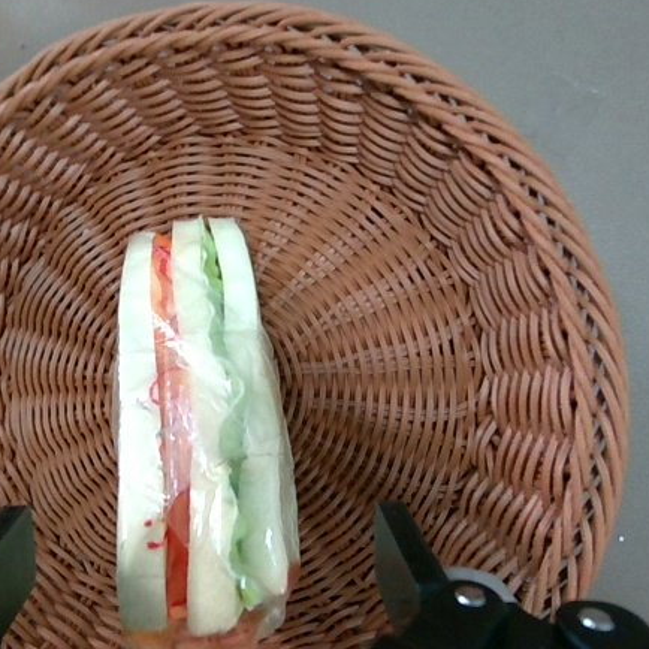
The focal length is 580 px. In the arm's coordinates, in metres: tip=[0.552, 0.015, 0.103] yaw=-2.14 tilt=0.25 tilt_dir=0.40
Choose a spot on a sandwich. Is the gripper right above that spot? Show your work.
Sandwich: at (202, 441)
Where the gripper would land: (200, 484)
Offset right in the picture ≈ -0.001 m
Offset up in the picture ≈ 0.010 m
Picture right, in the arm's axes = (cos(yaw), sin(yaw)) = (cos(-2.14), sin(-2.14)) = (-0.539, -0.842)
Picture up, in the arm's axes = (-sin(yaw), cos(yaw)) = (0.842, -0.539)
Move = offset right * picture right + offset up * picture up = -0.001 * (-0.539, -0.842) + 0.010 * (0.842, -0.539) = (0.009, -0.005) m
New position = tip + move = (0.552, 0.015) + (0.009, -0.005) = (0.561, 0.010) m
Distance to move = sqrt(0.009^2 + (-0.005)^2) = 0.010 m
Lined up (within 0.02 m)? 0.010 < 0.02, so yes
